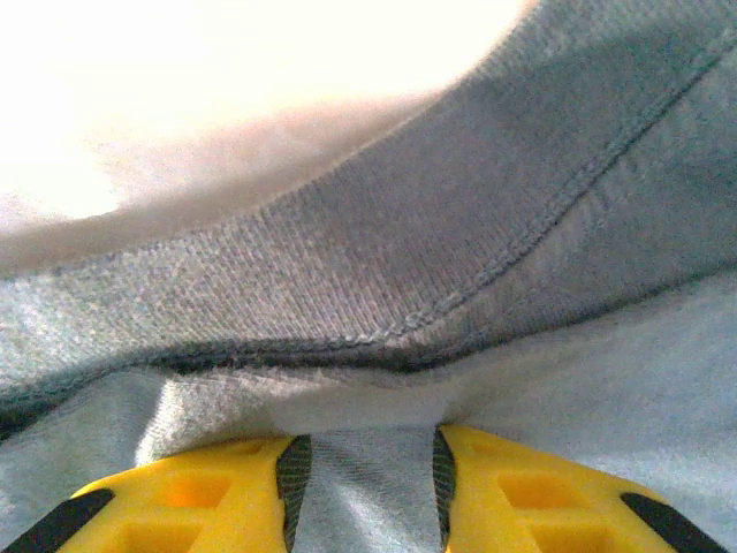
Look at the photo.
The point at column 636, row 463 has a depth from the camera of 104 millimetres.
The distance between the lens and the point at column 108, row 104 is 60 millimetres.
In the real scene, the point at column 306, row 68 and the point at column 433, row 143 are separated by 21 millimetres, point to point.
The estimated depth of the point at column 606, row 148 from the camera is 70 millimetres.
